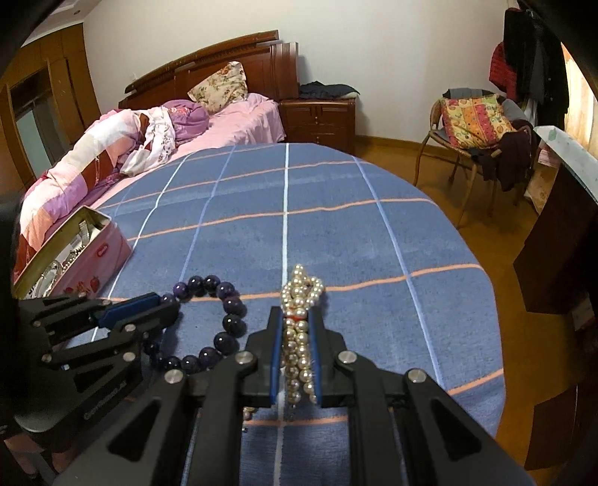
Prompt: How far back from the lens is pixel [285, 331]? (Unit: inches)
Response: 4.4

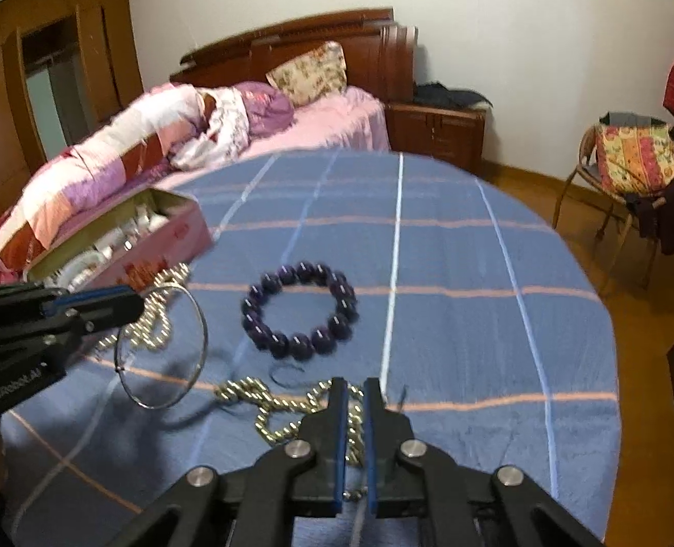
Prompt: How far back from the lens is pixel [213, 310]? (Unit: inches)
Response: 8.9

